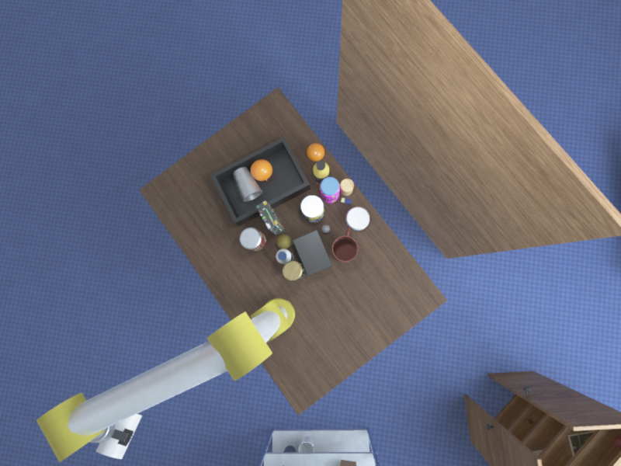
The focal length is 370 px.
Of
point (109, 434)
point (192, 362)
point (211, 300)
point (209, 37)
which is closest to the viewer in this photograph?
point (192, 362)

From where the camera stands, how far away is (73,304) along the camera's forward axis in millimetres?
2242

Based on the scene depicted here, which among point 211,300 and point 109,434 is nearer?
point 109,434

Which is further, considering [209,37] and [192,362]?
[209,37]

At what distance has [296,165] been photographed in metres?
1.337

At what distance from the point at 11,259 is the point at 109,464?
1357 millimetres

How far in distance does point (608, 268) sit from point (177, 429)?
261.3 cm

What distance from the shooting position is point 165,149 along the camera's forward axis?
2322mm

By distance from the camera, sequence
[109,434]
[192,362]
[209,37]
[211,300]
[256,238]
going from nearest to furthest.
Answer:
[192,362] → [109,434] → [256,238] → [211,300] → [209,37]

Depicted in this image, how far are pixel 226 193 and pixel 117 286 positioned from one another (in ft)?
4.233

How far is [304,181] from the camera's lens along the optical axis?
1.329 meters

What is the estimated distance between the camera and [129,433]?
96.6 centimetres

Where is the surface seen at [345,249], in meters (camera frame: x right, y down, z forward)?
(0.126, 0.061, 1.366)

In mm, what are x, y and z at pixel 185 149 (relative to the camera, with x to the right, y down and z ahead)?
(-777, -517, 2315)

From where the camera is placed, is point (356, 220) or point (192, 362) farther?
point (356, 220)

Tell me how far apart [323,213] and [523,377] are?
1502 mm

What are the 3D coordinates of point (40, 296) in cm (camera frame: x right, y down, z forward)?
(-163.1, 38.3, 225.8)

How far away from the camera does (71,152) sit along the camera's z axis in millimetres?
2351

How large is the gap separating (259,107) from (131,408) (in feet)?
3.623

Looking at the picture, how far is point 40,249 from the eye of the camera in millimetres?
2290

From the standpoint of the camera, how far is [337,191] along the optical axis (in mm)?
1256

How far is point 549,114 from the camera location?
2227 mm

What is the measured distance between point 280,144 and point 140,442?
191.2 cm
